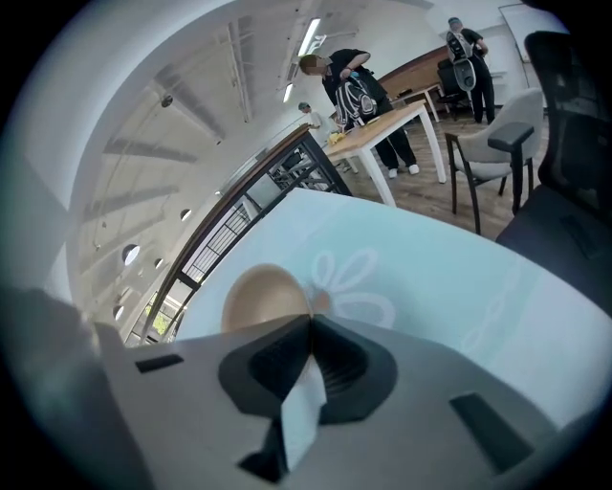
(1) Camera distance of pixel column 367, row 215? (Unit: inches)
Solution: The depth is 8.2in.
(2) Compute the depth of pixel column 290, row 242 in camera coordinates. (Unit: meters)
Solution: Roughly 0.322m from the viewpoint.
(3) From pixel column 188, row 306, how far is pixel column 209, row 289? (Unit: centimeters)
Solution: Close to 37.3cm.
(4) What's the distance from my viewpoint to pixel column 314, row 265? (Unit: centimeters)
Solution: Approximately 21.3cm.
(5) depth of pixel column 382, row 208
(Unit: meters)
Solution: Depth: 0.197m.
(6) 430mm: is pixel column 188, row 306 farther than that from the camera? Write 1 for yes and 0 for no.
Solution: 1
